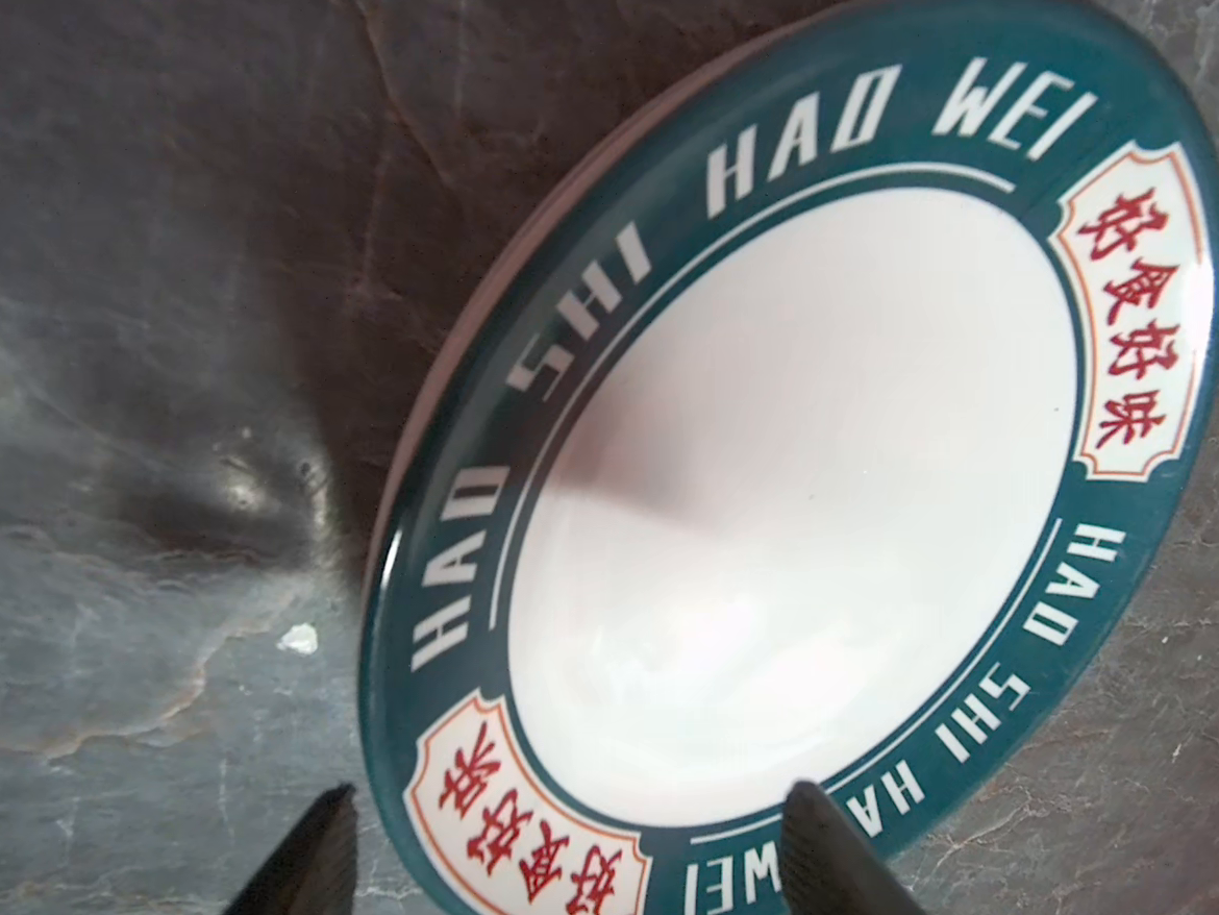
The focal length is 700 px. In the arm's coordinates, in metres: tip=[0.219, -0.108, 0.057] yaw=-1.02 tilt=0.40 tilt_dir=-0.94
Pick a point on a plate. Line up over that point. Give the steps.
Plate: pixel (789, 470)
Going straight down, the gripper lands at: (506, 675)
Gap right in the image ~ 0.058 m
Gap up in the image ~ 0.022 m
Image right, in the arm's axes = (cos(yaw), sin(yaw)) = (cos(-1.02), sin(-1.02)) = (0.523, -0.852)
Image up, in the arm's axes = (-sin(yaw), cos(yaw)) = (0.852, 0.523)
Move = gap right * image right + gap up * image up = 0.058 * (0.523, -0.852) + 0.022 * (0.852, 0.523) = (0.049, -0.038) m
Goal = tip + move = (0.219, -0.108) + (0.049, -0.038) = (0.268, -0.146) m
Length of the move = sqrt(0.049**2 + (-0.038)**2) = 0.062 m
Lined up before moving (within 0.02 m)? 0.062 >= 0.02, so no
